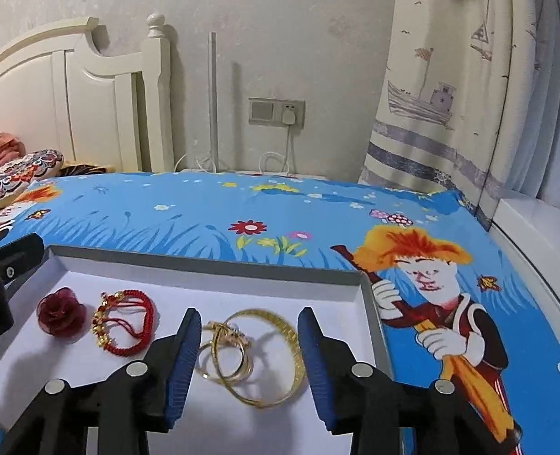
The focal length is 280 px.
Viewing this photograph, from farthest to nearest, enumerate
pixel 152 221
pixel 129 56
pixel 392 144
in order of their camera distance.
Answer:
pixel 129 56
pixel 392 144
pixel 152 221

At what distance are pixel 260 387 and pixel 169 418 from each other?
10.6 centimetres

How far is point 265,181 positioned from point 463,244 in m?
0.307

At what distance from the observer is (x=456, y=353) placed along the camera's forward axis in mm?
178

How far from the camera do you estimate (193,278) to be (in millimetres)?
214

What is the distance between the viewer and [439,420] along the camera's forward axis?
51 mm

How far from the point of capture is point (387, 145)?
0.590 meters

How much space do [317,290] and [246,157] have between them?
0.775 metres

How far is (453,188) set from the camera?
48.2cm

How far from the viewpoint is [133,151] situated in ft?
2.875

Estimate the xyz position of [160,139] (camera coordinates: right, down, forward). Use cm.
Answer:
(-38.7, -29.7, 84.4)

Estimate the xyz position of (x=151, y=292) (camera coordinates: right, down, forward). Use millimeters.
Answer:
(-104, 53, 210)

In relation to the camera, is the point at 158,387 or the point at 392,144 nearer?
the point at 158,387

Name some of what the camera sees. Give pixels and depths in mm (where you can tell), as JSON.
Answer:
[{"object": "white ledge", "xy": [558, 257]}, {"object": "gold ring", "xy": [245, 362]}, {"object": "shallow white tray", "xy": [366, 293], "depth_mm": 198}]

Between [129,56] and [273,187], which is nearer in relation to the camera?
[273,187]

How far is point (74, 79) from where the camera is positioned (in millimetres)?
736

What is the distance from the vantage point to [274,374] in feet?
0.527

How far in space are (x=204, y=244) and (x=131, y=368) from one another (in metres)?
0.222
